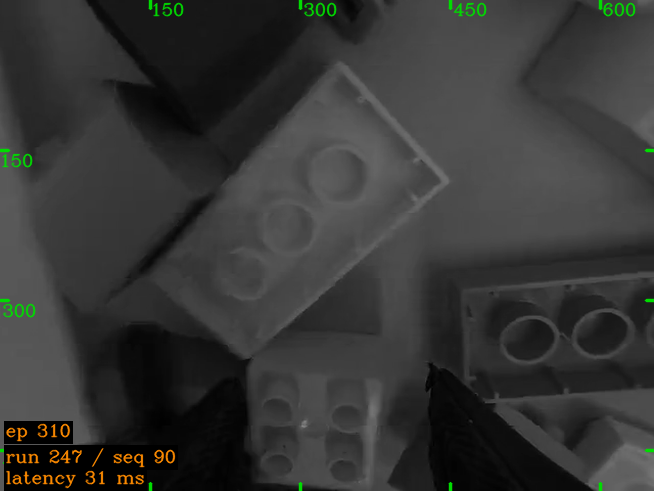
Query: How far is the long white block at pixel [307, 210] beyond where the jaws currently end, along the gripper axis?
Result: About 0.011 meters
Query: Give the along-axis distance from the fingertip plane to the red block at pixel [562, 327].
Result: About 0.005 meters
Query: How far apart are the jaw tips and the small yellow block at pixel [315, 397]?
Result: About 0.009 meters
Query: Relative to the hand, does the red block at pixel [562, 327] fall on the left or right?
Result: Right
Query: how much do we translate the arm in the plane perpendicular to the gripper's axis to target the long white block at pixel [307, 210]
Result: Left by 0.007 meters and up by 0.042 meters
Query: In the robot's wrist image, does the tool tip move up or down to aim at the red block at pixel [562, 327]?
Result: Up
